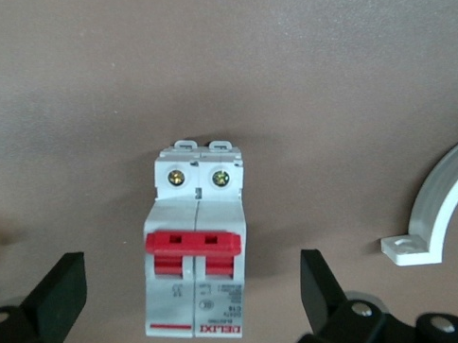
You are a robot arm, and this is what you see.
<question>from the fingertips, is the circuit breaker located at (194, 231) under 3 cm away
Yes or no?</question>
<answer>No</answer>
